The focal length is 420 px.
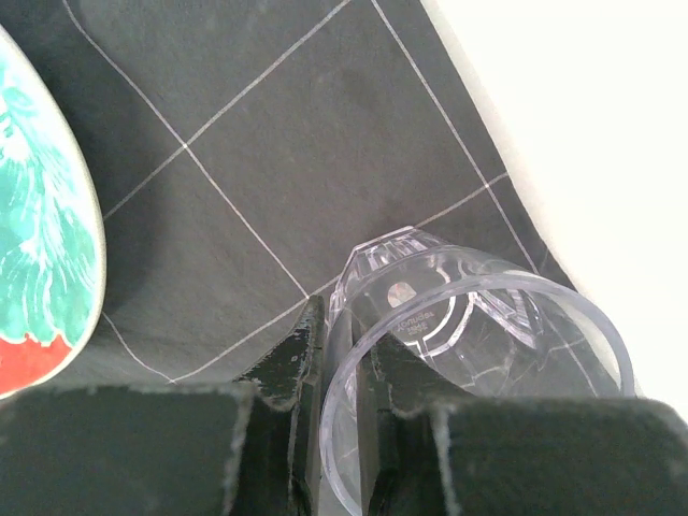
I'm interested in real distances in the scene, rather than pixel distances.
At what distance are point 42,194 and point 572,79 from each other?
0.222 metres

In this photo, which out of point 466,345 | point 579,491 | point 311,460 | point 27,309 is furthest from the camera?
point 27,309

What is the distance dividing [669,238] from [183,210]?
0.700ft

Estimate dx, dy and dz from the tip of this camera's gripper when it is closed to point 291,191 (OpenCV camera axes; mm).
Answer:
(-22, -46, 34)

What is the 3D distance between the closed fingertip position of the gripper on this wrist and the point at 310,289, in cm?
5.5

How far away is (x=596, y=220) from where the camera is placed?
17.8 cm

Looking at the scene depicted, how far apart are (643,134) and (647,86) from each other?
0.70 inches

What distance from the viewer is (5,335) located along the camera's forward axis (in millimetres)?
211

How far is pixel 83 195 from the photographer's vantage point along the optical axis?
0.549 feet

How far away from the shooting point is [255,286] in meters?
0.204

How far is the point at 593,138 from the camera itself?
0.541 ft

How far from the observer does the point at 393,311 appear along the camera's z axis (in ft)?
0.367

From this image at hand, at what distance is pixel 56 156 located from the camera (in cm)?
16.5

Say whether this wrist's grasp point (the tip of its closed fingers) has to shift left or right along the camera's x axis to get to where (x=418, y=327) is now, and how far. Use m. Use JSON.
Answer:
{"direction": "right", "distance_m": 0.033}

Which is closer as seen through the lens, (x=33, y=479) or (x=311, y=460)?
(x=33, y=479)

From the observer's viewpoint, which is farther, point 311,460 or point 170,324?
point 170,324

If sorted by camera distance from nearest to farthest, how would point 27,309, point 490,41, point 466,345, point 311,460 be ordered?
1. point 311,460
2. point 490,41
3. point 466,345
4. point 27,309

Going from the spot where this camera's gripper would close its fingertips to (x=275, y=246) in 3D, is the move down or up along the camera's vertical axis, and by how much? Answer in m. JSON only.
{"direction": "up", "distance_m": 0.022}

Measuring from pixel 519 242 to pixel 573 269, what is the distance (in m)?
0.029

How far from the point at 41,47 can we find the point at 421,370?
19.5 centimetres

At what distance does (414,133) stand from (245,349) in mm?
136

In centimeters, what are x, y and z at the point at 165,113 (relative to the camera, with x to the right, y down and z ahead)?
(-7.7, -6.1, 17.5)

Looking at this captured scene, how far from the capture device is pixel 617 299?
0.625 feet

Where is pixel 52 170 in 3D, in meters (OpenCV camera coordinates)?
(-0.122, -0.036, 0.171)

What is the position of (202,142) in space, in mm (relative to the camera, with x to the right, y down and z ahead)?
(-62, -49, 179)

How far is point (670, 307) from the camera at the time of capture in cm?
19.0

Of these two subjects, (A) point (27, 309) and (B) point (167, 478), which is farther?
(A) point (27, 309)
